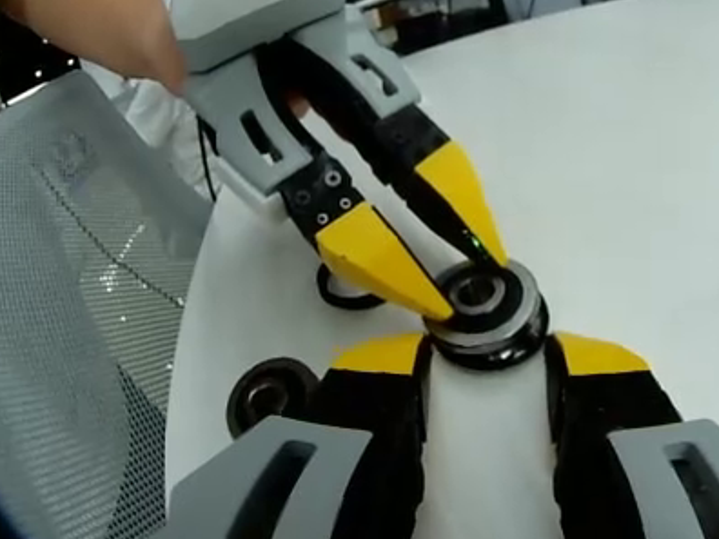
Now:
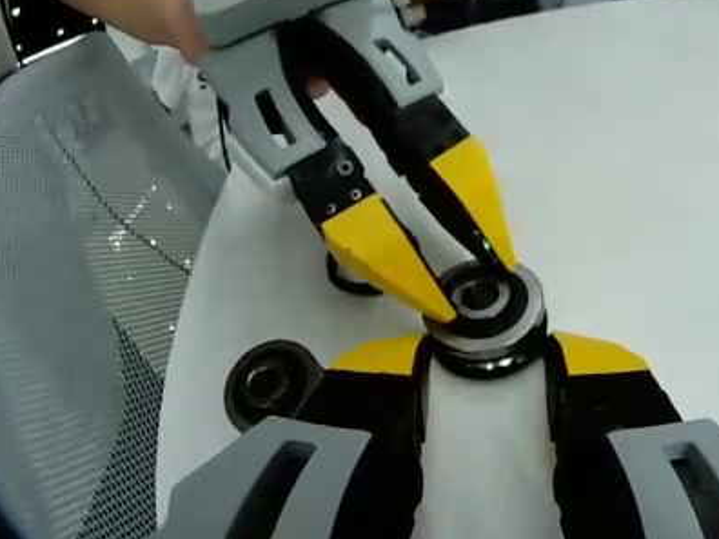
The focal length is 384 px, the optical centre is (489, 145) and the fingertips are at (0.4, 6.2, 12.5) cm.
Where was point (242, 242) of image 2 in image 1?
[235, 263]
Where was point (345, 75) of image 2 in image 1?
[325, 92]
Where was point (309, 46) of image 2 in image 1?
[288, 66]
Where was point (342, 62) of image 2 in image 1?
[321, 79]
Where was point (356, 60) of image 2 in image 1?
[335, 76]
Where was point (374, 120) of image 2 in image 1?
[356, 134]
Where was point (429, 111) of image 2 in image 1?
[409, 120]
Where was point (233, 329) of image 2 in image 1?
[231, 350]
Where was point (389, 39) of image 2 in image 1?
[365, 54]
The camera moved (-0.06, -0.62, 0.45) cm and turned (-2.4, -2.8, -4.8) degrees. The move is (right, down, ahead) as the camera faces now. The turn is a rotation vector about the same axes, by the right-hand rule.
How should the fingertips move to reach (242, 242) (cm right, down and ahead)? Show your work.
Match in image 1: (235, 263)
Lens distortion: too large to triangulate
Estimated depth: about 19.0 cm
Right of the camera: about -14.7 cm
Down from the camera: about 5.8 cm
Offset = (right, down, depth) - fingertips = (-14.7, 5.8, 19.0) - (0.4, 6.2, 12.5) = (-15.1, -0.4, 6.5) cm
Between the fingers? no
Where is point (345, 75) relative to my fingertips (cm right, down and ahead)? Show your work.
Match in image 1: (325, 92)
Lens distortion: too large to triangulate
Estimated depth: about 14.2 cm
Right of the camera: about -5.6 cm
Down from the camera: about -2.8 cm
Offset = (right, down, depth) - fingertips = (-5.6, -2.8, 14.2) - (0.4, 6.2, 12.5) = (-6.0, -9.0, 1.7) cm
Between the fingers? no
